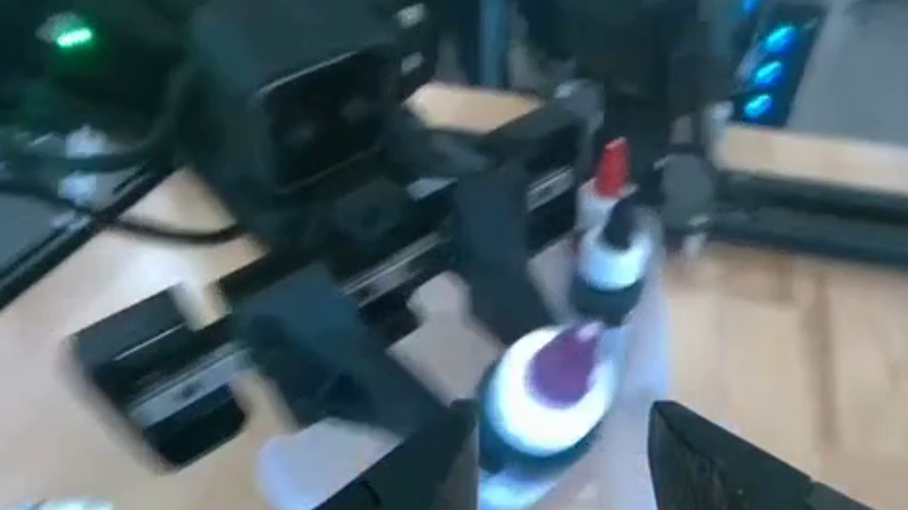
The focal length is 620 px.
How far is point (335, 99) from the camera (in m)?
0.172
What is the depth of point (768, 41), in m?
2.180
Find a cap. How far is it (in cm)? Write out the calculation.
Pixel: (564, 362)
Edges: (550, 342), (590, 382)
Size in pixels = √((590 − 550)² + (382 − 342)²) = 57 px
Actual size ≈ 1.2 cm
Distance from the camera = focal length × actual size ÷ size in pixels = 620 × 1.2 ÷ 57 = 13.1 cm
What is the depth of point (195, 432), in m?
0.194
